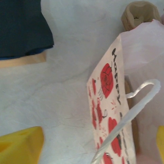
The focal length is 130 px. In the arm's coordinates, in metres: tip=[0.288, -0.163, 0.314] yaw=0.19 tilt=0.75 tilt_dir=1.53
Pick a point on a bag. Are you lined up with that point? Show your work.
Bag: at (155, 51)
Where the gripper would land if it went straight down: (77, 123)
Offset right in the picture ≈ 0.112 m
Offset up in the picture ≈ 0.118 m
Picture right, in the arm's axes = (cos(yaw), sin(yaw)) = (cos(0.19), sin(0.19)) = (0.982, 0.189)
Picture up, in the arm's axes = (-sin(yaw), cos(yaw)) = (-0.189, 0.982)
Move = offset right × picture right + offset up × picture up = 0.112 × (0.982, 0.189) + 0.118 × (-0.189, 0.982) = (0.088, 0.137) m
Target = tip + move = (0.288, -0.163) + (0.088, 0.137) = (0.376, -0.026) m
Distance to move = √(0.088² + 0.137²) = 0.163 m
Lined up (within 0.02 m)? 0.163 ≥ 0.02, so no
